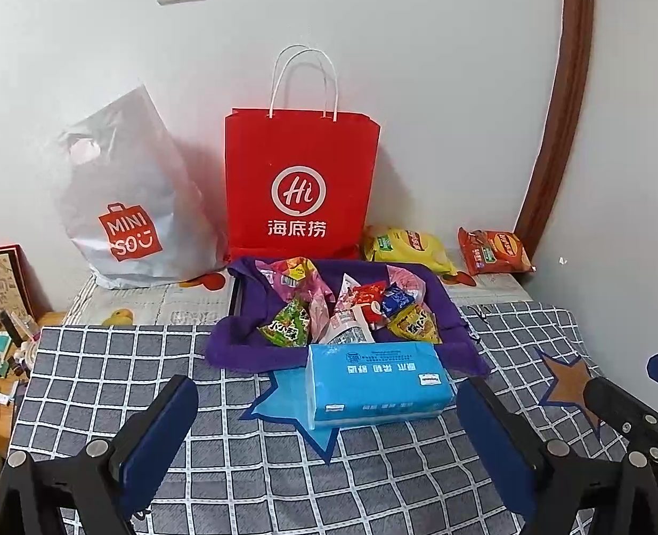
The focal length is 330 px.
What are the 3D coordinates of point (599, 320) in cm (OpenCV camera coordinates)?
(57.0, 10.1, 50.8)

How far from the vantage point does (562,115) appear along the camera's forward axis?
543mm

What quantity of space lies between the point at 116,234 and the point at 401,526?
541mm

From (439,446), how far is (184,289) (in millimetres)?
445

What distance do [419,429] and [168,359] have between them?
32.4cm

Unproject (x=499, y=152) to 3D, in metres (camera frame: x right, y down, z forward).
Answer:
(0.377, -0.259, 0.627)

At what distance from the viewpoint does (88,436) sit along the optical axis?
0.26 meters

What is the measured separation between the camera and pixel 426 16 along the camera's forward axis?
441 mm

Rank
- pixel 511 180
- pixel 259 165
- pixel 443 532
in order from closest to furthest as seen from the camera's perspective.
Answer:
pixel 443 532, pixel 259 165, pixel 511 180

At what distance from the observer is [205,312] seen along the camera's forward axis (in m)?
0.47

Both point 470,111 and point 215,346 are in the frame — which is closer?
point 215,346

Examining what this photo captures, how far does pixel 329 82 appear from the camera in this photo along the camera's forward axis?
1.650 ft

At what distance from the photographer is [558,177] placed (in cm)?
61.4

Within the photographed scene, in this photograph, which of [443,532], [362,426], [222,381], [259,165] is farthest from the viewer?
[259,165]

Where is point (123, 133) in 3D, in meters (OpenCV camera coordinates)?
(-0.259, -0.175, 0.333)

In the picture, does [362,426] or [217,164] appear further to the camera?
[217,164]

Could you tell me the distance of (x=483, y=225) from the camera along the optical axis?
729 mm

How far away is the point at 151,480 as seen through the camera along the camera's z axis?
0.07 meters

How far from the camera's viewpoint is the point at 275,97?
50.3cm

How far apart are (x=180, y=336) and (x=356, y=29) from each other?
1.829ft

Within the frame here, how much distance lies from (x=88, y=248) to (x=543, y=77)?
3.156 feet

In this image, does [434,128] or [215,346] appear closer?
[215,346]

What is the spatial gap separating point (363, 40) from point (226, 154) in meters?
0.31
